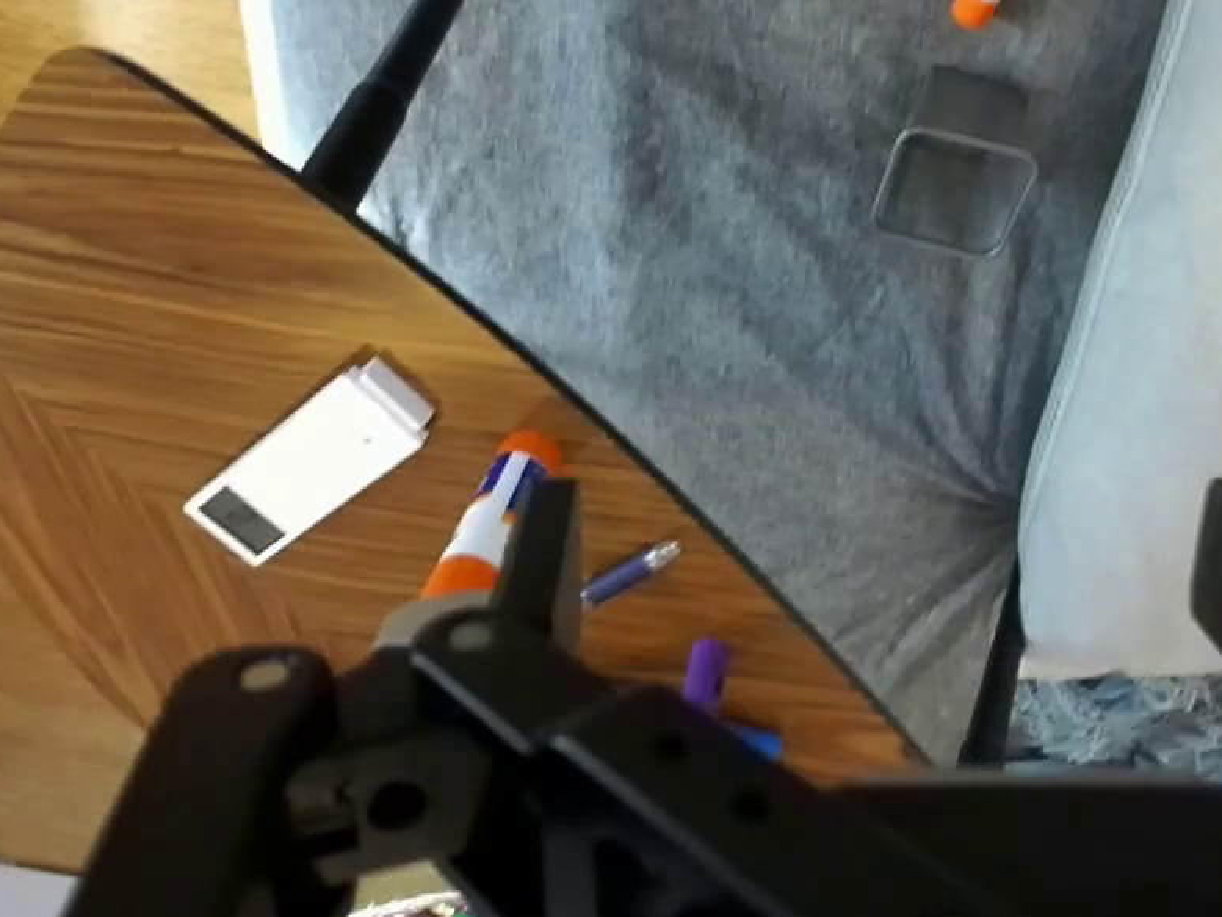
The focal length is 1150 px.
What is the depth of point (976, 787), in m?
0.096
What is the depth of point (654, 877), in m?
0.088
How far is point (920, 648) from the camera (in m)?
1.141
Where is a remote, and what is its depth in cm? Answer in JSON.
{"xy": [310, 460], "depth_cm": 49.8}
